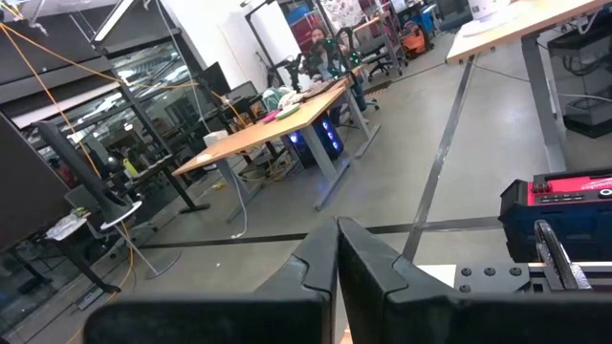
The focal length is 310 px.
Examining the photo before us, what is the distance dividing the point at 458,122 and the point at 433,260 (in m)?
1.509

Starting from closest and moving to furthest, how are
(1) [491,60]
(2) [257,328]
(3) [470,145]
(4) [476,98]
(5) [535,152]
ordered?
(2) [257,328], (5) [535,152], (3) [470,145], (4) [476,98], (1) [491,60]

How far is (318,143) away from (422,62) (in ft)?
10.282

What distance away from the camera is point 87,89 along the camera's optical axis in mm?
3929

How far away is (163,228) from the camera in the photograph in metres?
3.950

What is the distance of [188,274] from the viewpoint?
8.285ft

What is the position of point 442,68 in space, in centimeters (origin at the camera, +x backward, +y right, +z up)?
(-403.2, 174.7, 139.8)

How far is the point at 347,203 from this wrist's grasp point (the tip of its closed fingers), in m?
2.233

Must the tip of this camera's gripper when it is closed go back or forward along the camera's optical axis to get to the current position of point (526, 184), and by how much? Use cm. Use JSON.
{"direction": "forward", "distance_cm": 90.2}

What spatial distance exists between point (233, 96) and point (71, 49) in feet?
7.368

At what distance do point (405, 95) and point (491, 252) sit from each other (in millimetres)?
2870

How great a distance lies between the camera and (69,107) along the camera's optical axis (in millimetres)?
3769

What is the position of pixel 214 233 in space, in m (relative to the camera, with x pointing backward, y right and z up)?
(-2.990, -0.909, -0.567)

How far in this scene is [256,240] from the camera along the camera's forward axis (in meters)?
2.470

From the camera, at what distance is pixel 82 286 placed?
3.245 meters

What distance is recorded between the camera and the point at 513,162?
69.61 inches

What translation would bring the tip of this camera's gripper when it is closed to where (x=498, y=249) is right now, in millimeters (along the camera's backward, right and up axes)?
(-1220, 812, -305)

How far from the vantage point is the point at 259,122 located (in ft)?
9.844

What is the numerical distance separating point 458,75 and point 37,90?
16.014 feet

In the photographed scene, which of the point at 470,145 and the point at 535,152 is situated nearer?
the point at 535,152

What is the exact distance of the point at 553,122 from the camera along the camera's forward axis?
1570 millimetres

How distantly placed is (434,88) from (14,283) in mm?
5059

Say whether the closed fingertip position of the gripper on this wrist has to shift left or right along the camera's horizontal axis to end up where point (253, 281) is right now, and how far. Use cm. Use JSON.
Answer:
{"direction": "left", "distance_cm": 36.8}

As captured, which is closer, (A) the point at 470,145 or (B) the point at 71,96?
(A) the point at 470,145

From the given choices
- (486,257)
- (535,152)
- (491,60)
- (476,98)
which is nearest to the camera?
(486,257)

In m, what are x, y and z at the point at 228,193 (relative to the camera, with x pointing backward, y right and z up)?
(-3.863, -1.006, -0.230)

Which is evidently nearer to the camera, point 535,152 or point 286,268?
point 286,268
